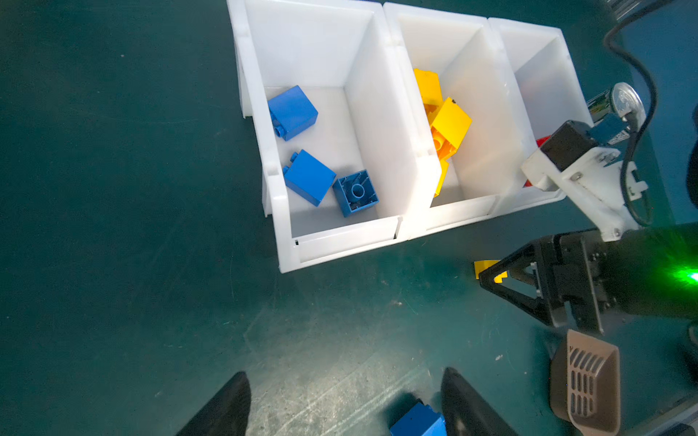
1. distance from the blue brick near (x=418, y=421) to point (x=162, y=138) (inches)? Answer in JSON.
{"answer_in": 12.4}
2. Camera-to-point (x=157, y=401) range (inches)? Answer in JSON.
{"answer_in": 6.9}
3. Please compute the straight-line distance between point (x=490, y=263) and point (x=157, y=401). I need it in inches. Answer in JSON.
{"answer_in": 12.8}
4. Tell me the distance from the viewpoint to the blue brick near (x=418, y=421). I need it in inches. Answer in JSON.
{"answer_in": 8.5}
5. Determine whether point (x=162, y=138) or point (x=168, y=414) is closer to the camera. Answer in JSON.
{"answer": "point (x=168, y=414)"}
